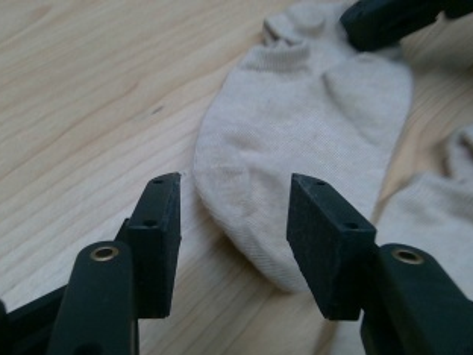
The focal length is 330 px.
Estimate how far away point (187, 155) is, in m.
0.149
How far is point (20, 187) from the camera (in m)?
0.138
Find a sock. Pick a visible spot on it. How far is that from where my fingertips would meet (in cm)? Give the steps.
Where the fingertips would meet: at (231, 204), depth ≈ 11.4 cm
Sock: at (308, 109), depth ≈ 15.9 cm
Forward = object depth - fingertip depth = 15.9 - 11.4 = 4.5 cm
Right of the fingertips ≈ 4.1 cm
Down from the fingertips ≈ -4.3 cm
Straight-line distance = √(forward² + right² + down²) = √(4.5² + 4.1² + (-4.3)²) = 7.5 cm
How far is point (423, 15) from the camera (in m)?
0.158
